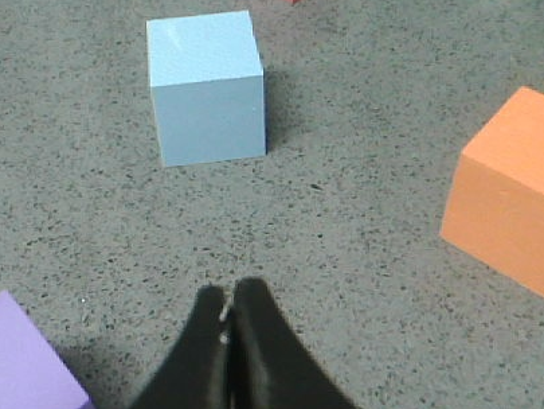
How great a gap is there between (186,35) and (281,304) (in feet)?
0.511

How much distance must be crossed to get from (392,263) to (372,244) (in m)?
0.014

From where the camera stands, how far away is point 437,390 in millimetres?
296

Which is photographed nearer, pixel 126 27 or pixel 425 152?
pixel 425 152

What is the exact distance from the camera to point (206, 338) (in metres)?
0.093

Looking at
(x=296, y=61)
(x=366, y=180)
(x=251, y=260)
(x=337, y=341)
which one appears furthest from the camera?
(x=296, y=61)

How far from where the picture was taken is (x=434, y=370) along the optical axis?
30.1 cm

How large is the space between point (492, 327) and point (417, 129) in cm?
13.0

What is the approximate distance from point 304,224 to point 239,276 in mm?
47

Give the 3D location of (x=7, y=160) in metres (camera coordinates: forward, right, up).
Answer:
(0.380, -0.156, 0.025)

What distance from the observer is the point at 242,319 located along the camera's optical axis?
0.324ft

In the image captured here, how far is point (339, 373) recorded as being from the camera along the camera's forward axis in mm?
300

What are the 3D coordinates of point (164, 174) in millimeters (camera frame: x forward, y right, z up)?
(375, -62, 17)

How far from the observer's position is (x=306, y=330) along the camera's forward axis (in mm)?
313

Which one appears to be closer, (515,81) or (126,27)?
(515,81)

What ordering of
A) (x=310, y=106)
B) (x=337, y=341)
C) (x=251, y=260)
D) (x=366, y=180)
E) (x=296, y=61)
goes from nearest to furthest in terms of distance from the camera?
(x=337, y=341), (x=251, y=260), (x=366, y=180), (x=310, y=106), (x=296, y=61)

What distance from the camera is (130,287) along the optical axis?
1.070 feet

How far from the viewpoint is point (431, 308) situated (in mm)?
320

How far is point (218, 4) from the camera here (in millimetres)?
486

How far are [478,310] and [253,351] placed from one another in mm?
252

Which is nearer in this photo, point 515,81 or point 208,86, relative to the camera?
point 208,86

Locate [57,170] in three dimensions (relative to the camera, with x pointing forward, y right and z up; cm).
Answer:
(37.6, -12.4, 2.0)
